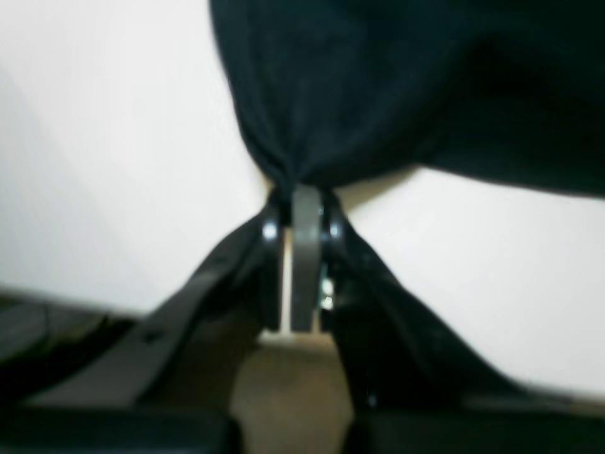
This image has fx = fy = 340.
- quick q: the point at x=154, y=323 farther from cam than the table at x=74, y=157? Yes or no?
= No.
